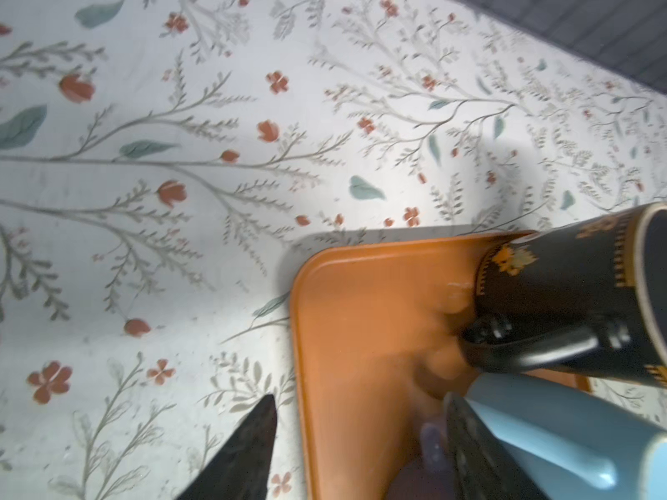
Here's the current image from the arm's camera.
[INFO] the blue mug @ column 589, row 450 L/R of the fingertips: Right.
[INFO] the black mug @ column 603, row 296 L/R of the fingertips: Right.
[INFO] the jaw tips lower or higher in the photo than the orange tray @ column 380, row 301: Lower.
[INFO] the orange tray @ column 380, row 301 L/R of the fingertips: Right.
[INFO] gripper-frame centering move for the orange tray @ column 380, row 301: Right by 17 mm, down by 37 mm.
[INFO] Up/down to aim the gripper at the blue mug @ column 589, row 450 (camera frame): Down.
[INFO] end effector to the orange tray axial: 109 mm.
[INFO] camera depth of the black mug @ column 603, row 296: 157 mm.
